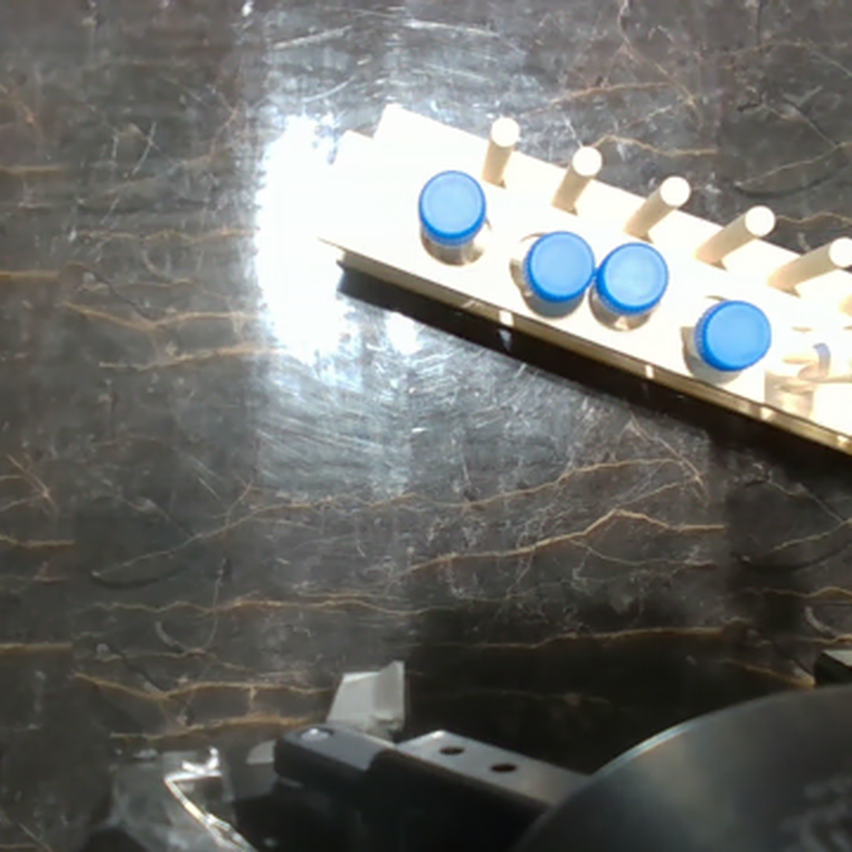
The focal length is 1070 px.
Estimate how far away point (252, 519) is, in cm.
42.5
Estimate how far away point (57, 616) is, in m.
0.426
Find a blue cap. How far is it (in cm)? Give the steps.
Position in the image: (730, 332)
Opposite edges: (694, 336), (770, 336)
Span in pixels = 770 − 694 = 76 px
Actual span ≈ 2.2 cm
Depth = focal length × actual span / span in pixels = 1070 × 2.2 / 76 = 31.0 cm
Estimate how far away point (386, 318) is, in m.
0.424
